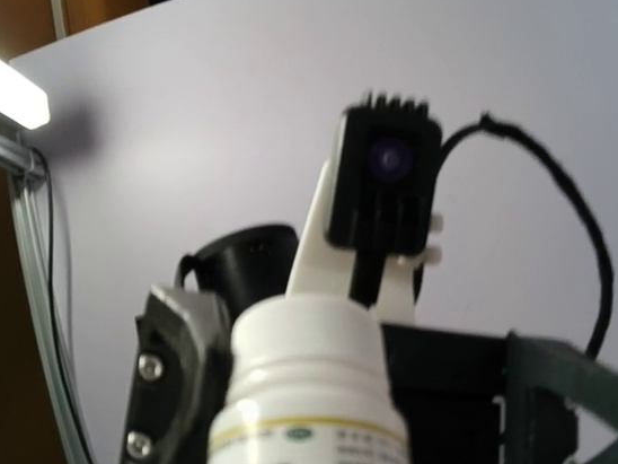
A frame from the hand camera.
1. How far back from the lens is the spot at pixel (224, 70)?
around 34.1 inches
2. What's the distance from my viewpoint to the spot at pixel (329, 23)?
around 33.9 inches
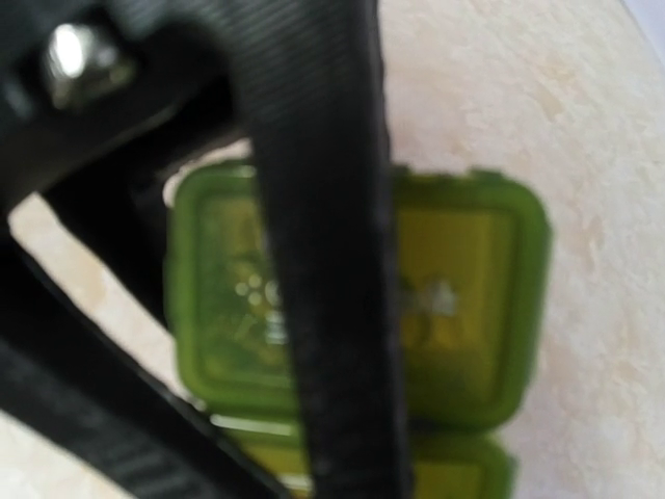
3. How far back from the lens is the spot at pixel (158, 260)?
around 3.3 inches
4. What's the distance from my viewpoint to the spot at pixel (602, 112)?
around 15.8 inches
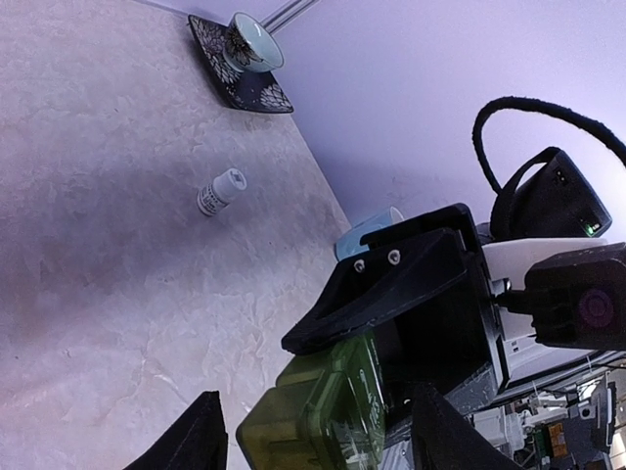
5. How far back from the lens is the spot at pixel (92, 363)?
around 7.4 inches
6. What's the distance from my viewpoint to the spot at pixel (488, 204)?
around 24.5 inches
